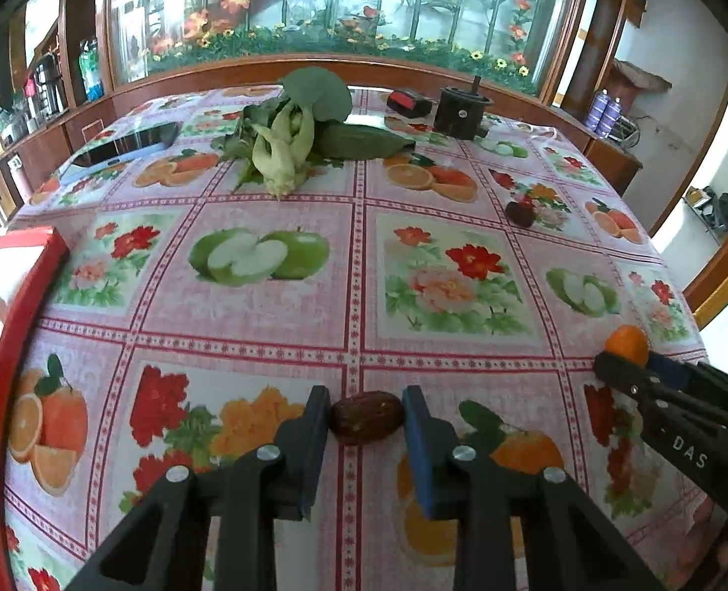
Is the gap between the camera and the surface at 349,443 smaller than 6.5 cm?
nope

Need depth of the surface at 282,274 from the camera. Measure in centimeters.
It's 16.5 cm away.

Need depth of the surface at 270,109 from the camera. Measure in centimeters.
Around 22.4 cm.

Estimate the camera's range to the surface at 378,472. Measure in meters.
The depth is 0.109 m.

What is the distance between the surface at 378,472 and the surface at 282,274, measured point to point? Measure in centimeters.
Looks like 11.2 cm.

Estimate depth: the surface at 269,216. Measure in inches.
Around 7.7 in.

